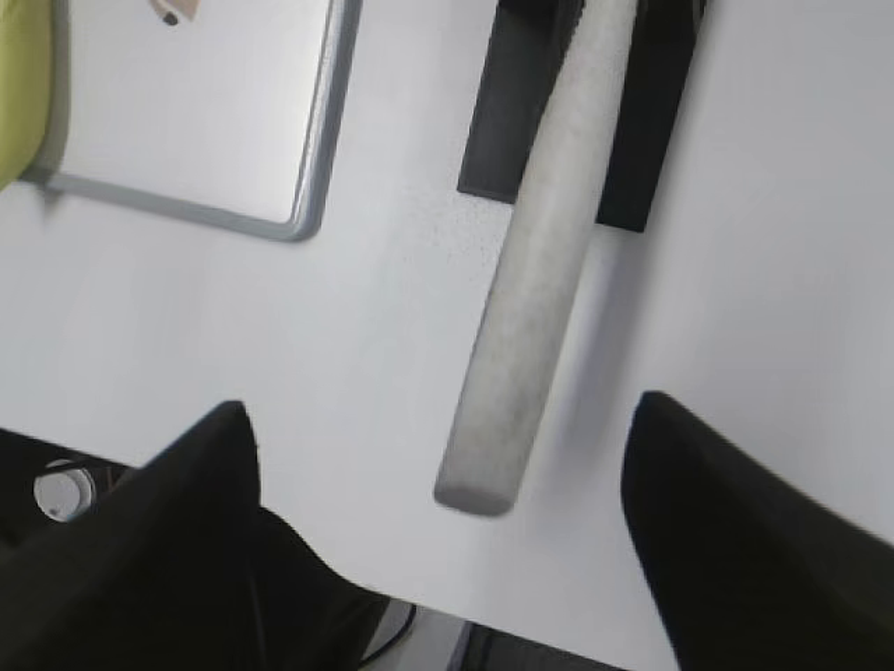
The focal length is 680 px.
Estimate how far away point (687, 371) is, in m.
0.282
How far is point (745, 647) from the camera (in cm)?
8.0
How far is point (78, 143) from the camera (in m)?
0.297
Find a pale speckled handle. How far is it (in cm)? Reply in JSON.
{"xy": [517, 350], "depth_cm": 14.3}
